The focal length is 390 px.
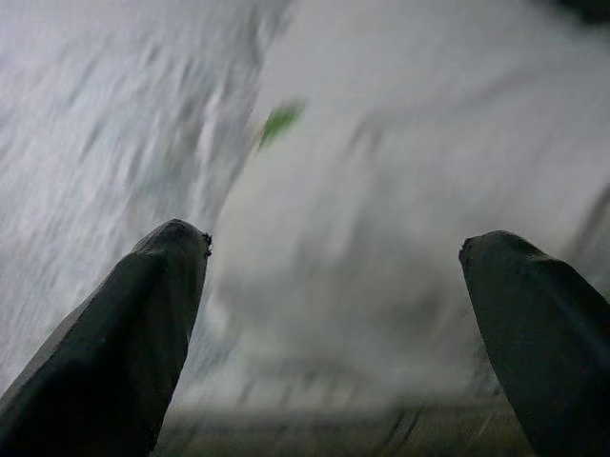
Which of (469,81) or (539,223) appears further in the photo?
(469,81)

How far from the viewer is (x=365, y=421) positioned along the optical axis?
253 millimetres

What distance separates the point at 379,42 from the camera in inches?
11.55

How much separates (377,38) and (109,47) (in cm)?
57.7

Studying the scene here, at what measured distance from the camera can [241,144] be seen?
1.587 feet

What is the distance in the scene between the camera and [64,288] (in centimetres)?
31.1

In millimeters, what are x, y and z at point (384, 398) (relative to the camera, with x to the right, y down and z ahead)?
(50, 111, 249)

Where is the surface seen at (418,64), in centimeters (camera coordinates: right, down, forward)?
(7.6, -10.9, 26.1)

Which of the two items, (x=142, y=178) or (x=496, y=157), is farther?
(x=142, y=178)

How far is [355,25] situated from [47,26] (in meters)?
0.702

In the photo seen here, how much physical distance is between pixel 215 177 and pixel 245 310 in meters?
0.211

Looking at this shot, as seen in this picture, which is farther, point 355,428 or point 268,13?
point 268,13

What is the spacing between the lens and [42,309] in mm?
296

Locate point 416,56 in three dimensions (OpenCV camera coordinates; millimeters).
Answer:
(76, -117, 267)

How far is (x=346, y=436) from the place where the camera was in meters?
0.255

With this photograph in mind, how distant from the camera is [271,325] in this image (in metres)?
0.258

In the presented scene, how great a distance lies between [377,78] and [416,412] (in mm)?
222

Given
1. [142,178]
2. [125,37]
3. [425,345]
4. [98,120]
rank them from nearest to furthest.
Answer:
[425,345] → [142,178] → [98,120] → [125,37]

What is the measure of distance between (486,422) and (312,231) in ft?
0.559

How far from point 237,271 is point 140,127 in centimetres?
32.4

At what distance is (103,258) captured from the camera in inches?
13.22

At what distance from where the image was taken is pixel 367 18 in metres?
0.325

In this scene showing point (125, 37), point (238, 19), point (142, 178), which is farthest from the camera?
point (238, 19)
